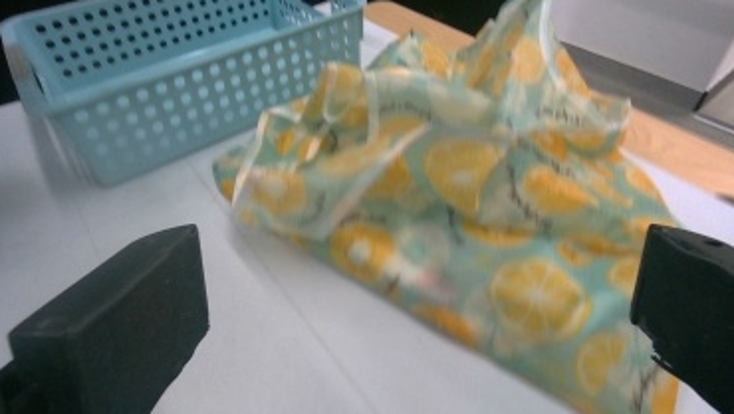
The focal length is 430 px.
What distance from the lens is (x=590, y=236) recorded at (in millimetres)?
251

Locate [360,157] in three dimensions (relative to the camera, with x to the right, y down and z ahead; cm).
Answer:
(-0.4, -3.1, 27.4)

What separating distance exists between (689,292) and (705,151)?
1.346ft

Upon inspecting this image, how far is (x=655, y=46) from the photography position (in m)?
1.44

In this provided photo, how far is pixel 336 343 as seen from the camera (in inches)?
10.07

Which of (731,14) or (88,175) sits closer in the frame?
(88,175)

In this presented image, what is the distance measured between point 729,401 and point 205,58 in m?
0.37

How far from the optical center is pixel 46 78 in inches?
17.65

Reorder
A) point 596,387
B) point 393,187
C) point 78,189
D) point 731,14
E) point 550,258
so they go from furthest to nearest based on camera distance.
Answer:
point 731,14
point 78,189
point 393,187
point 550,258
point 596,387

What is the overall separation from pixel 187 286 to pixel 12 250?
335 mm

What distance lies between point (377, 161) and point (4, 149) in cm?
38.0

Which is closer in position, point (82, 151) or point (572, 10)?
point (82, 151)

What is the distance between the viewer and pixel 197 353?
25.6cm

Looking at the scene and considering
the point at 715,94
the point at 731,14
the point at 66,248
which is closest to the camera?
the point at 66,248

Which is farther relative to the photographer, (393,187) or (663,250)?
(393,187)

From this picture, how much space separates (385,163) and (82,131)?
0.765ft

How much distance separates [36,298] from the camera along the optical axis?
0.29 meters

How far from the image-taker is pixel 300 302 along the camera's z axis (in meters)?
0.28

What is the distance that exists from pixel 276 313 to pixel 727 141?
1.60 m

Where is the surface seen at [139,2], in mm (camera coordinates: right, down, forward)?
(-246, -222, 474)

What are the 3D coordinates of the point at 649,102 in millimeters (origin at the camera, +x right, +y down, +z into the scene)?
(989, -367, 1477)

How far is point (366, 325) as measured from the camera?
26.3cm

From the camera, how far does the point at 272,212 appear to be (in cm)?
29.7
